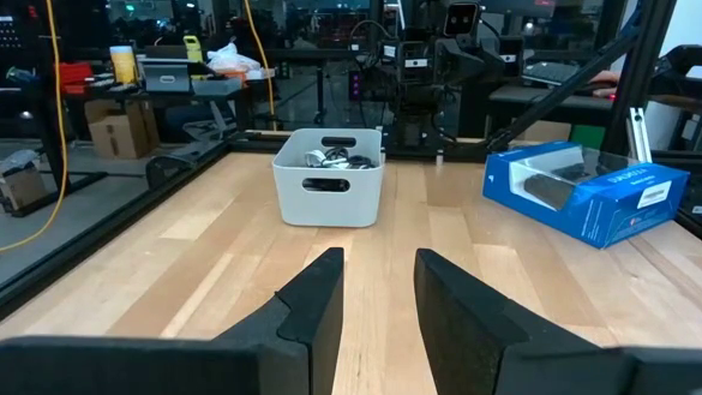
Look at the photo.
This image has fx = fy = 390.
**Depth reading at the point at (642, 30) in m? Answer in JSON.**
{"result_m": 0.6}

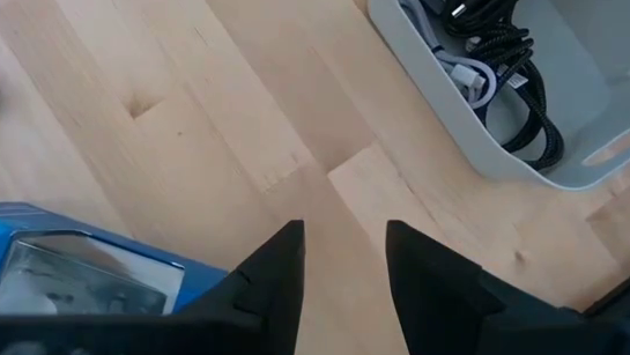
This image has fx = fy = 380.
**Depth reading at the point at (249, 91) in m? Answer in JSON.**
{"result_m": 0.3}

